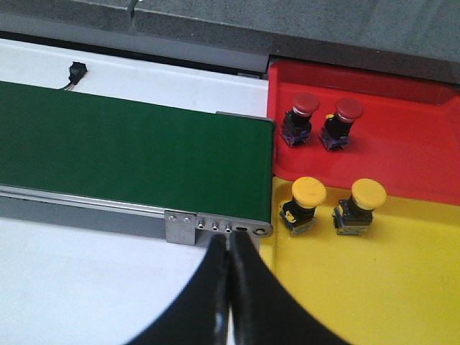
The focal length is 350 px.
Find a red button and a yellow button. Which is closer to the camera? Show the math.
Red button: pixel (350, 109), depth ≈ 46.9 cm
Yellow button: pixel (309, 190), depth ≈ 38.3 cm
Depths: 38.3 < 46.9
Closer: yellow button
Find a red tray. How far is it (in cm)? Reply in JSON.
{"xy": [403, 146], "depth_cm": 54.1}
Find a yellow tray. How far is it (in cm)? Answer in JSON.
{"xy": [382, 285], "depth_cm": 40.2}
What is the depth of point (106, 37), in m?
0.595
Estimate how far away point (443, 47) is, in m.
0.562
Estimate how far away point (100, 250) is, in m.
0.399
